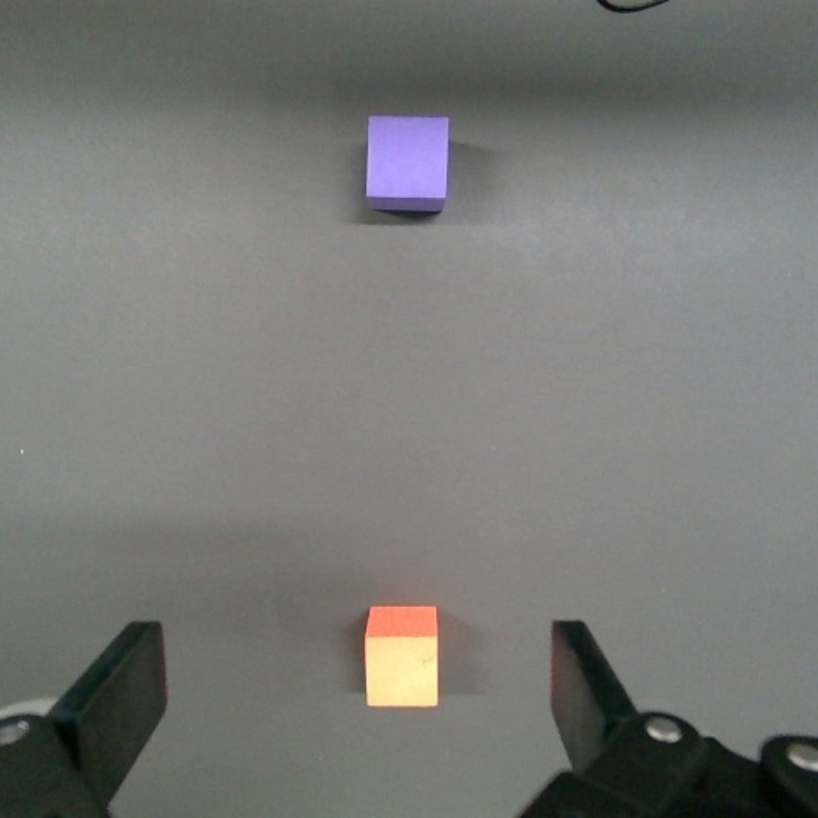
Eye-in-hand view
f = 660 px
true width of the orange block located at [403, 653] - 6 cm
